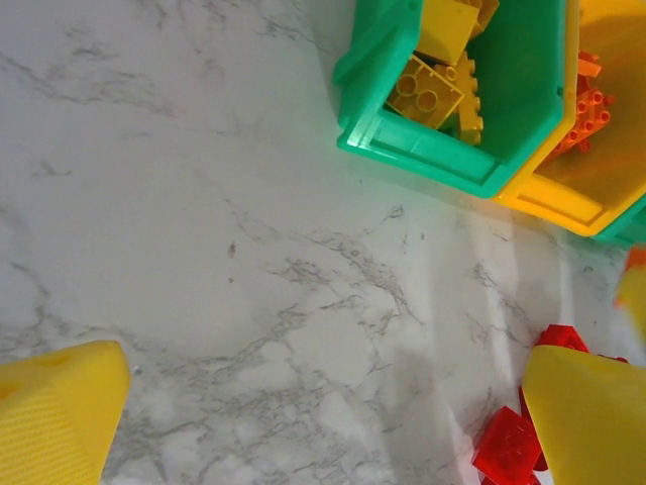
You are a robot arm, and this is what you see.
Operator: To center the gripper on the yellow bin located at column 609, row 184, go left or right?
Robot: right
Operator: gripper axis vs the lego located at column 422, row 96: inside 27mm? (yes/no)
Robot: no
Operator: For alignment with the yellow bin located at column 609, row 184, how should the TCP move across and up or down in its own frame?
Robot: 223mm to the right, 41mm down
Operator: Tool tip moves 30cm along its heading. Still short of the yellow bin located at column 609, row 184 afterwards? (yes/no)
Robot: no
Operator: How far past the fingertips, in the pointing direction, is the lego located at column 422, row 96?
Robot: 190mm
